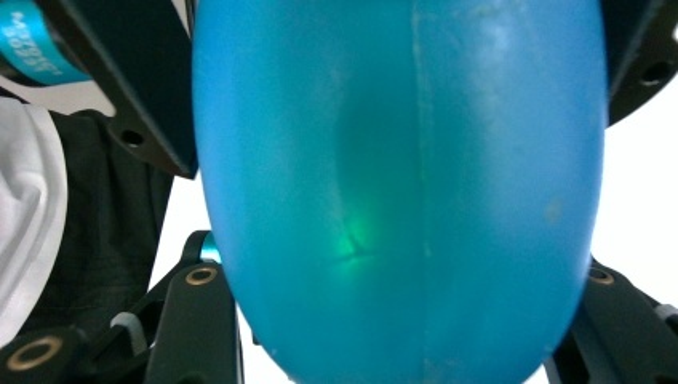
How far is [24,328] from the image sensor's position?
0.905 feet

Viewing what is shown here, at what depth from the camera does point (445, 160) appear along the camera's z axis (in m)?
0.042

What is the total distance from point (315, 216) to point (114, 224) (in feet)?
1.101

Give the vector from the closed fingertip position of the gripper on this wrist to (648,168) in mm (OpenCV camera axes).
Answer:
(254, -26, 181)

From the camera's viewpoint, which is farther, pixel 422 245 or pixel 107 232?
pixel 107 232

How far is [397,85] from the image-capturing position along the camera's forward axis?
1.59 inches

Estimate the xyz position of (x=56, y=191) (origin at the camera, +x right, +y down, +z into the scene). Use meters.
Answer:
(-0.246, 0.000, 0.301)

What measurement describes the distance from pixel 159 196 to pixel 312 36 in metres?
0.344

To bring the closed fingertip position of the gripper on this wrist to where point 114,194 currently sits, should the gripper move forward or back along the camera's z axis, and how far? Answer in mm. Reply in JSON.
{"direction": "forward", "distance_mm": 211}

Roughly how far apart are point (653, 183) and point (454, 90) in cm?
35.2

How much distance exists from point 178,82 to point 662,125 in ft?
1.317

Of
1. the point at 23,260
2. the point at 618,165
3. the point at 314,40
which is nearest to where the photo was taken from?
the point at 314,40

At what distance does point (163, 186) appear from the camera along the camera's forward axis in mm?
341

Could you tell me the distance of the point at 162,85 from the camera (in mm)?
59

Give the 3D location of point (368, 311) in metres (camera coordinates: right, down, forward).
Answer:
(0.004, 0.017, 0.048)

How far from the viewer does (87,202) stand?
31.4 cm

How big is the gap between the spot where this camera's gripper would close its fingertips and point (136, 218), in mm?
291

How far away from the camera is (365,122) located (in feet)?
0.136

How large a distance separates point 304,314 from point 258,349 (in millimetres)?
243

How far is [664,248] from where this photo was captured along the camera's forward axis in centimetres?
27.0

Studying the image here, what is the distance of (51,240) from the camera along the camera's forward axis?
11.45 inches

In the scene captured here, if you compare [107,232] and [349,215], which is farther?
[107,232]

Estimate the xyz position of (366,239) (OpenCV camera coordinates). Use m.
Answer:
(0.004, 0.006, 0.045)

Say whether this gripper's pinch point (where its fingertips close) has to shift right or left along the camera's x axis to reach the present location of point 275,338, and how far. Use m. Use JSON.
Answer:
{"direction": "left", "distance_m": 0.019}

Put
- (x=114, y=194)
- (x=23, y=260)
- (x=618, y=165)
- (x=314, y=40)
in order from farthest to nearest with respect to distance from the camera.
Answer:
(x=114, y=194) > (x=618, y=165) > (x=23, y=260) > (x=314, y=40)

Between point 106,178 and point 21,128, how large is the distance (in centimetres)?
7.7
